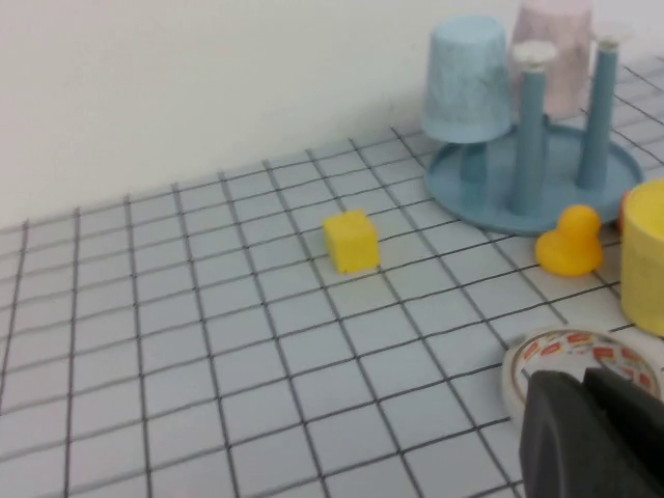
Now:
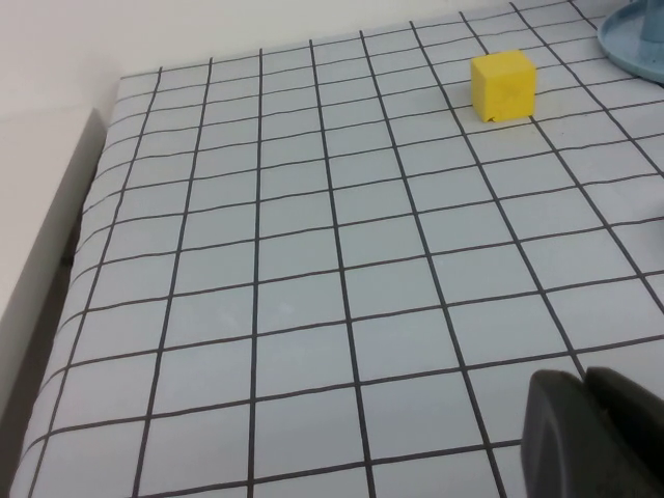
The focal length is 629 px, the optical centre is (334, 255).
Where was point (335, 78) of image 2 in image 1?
[202, 227]
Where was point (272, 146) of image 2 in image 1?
[148, 311]
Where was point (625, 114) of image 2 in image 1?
[453, 260]
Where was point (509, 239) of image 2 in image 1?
[371, 399]
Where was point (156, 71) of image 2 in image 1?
[18, 225]
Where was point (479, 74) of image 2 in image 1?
[329, 235]
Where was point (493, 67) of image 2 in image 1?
[340, 230]
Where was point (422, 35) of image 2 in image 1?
[276, 177]
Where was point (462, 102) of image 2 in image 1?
[319, 251]
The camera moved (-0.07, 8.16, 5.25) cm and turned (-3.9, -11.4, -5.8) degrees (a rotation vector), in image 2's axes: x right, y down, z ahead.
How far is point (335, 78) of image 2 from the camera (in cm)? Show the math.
Match in image 1: (202, 227)
Lens distortion: small
Without the rotation = (202, 227) rotated by (3.9, 11.4, 5.8) degrees = (334, 178)
Disparity in y = 178 − 78 = 100 px
Pixels from centre = 178 − 255 = -77 px
Depth = (focal length × move down − pixels from centre × move ahead) / disparity = (629 × 8.16 − (-77) × 5.25) / 100 = (5132.64 − (-404.25)) / 100 = 5536.89 / 100 = 55.4 cm
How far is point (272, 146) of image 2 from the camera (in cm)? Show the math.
Match in image 1: (148, 311)
Lens distortion: small
Without the rotation = (148, 311) rotated by (3.9, 11.4, 5.8) degrees = (276, 255)
Disparity in y = 255 − 146 = 109 px
Pixels from centre = 255 − 255 = 0 px
Depth = (focal length × move down − pixels from centre × move ahead) / disparity = (629 × 8.16 − 0 × 5.25) / 109 = (5132.64 − 0) / 109 = 5132.64 / 109 = 47.1 cm
